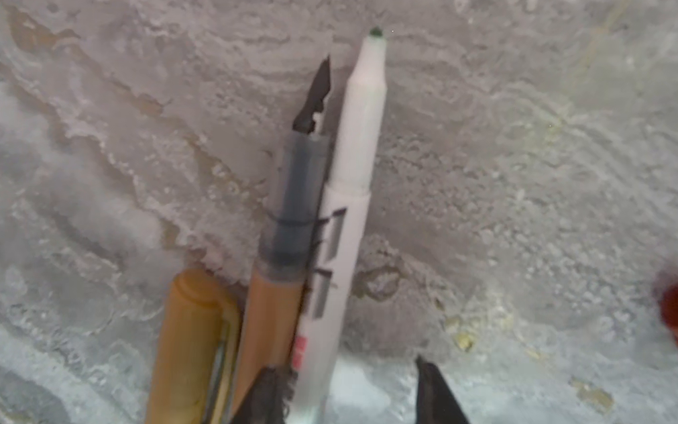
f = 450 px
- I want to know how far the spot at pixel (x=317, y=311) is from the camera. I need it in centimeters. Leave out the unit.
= 10.3
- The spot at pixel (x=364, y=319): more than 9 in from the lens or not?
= nope
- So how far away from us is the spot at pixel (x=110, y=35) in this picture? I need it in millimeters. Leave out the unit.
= 93
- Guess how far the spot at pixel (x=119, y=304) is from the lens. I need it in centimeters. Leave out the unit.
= 11.7
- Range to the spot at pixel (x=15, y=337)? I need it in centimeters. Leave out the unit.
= 12.3
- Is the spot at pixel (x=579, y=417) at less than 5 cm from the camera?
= nope
